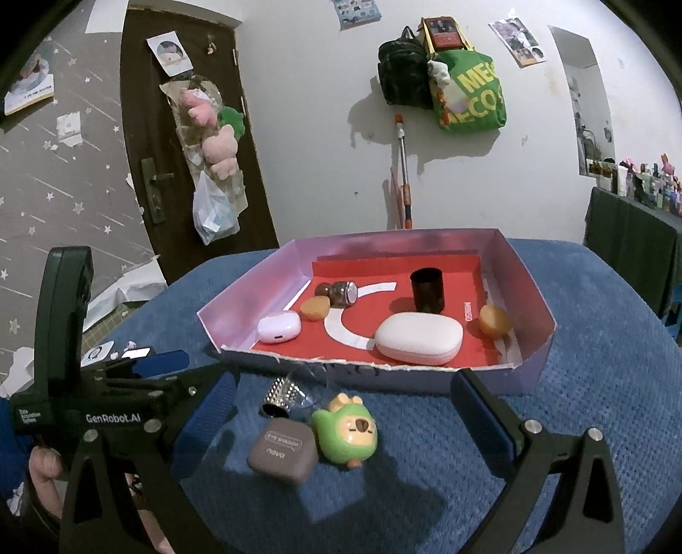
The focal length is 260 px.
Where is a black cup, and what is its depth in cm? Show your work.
Position in the image: (432, 291)
Edge pixels: (412, 292), (443, 289)
Size in the image = sqrt((443 - 412)^2 + (292 - 289)^2) = 31 px
Real size ≈ 3.4 cm
Distance = focal length * real size / size in the image = 260 * 3.4 / 31 = 28.5 cm
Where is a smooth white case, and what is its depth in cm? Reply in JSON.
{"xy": [413, 337], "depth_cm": 21.9}
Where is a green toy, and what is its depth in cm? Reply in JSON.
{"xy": [346, 433], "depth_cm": 14.4}
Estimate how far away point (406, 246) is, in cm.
35.7
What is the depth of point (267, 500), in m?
0.132
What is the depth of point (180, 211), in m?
0.854
